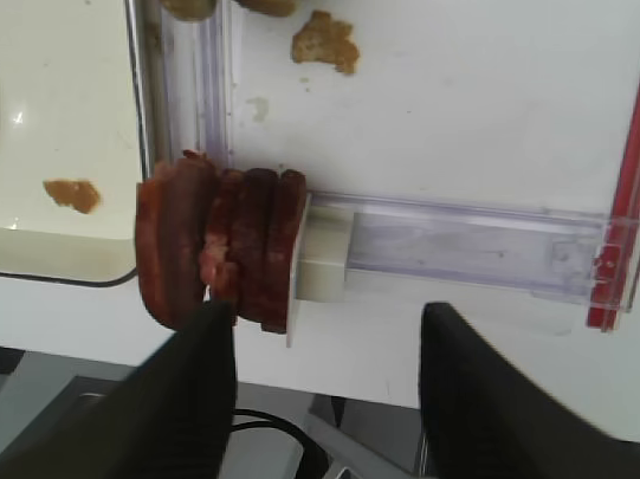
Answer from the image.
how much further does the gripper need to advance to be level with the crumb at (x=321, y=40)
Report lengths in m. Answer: 0.13
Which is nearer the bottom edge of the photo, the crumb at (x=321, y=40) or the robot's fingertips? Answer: the robot's fingertips
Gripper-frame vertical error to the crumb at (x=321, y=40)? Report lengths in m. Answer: 0.05 up
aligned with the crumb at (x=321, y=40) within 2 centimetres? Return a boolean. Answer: false
